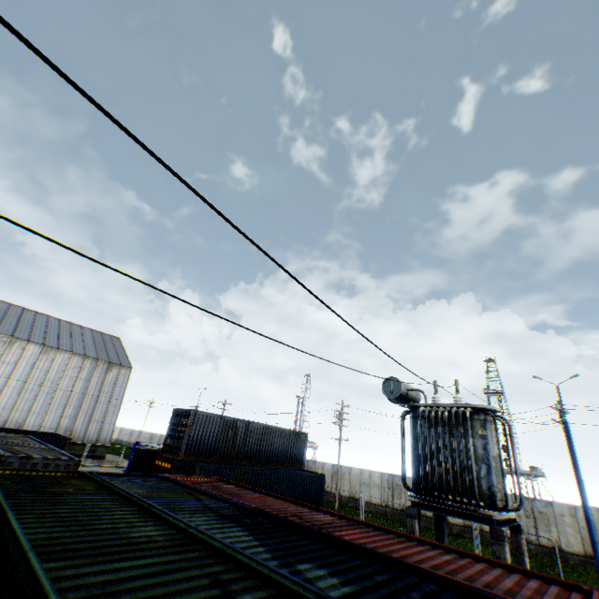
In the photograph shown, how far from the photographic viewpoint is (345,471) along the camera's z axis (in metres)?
32.9

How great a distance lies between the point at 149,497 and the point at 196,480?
171 inches

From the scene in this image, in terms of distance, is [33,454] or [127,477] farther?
[33,454]

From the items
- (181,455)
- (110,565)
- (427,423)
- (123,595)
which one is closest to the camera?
(123,595)

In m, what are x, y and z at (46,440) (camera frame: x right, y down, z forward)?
(-18.56, 10.32, 21.95)

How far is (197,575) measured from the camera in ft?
13.1

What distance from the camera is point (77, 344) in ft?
128

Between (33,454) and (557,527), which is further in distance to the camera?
(557,527)

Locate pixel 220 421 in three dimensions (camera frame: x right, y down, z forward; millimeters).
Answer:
(-5686, 8781, 21531)

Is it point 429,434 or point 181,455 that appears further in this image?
point 181,455

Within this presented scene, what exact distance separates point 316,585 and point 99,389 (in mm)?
41794

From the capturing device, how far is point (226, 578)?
398 centimetres

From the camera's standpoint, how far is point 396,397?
10898 millimetres

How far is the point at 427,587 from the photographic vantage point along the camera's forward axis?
4676 mm

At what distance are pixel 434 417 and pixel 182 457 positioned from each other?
16098 mm

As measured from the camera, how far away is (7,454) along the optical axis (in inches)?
424

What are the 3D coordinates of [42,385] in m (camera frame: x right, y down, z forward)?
(-28.25, 9.42, 32.94)

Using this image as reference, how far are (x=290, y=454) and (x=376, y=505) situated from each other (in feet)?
37.4

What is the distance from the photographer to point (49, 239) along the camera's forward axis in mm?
2307

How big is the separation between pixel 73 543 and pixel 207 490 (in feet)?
18.1

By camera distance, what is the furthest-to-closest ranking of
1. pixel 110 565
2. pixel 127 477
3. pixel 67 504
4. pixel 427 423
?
pixel 127 477, pixel 427 423, pixel 67 504, pixel 110 565

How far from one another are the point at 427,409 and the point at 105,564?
9037 millimetres

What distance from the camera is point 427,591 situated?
4.50 meters
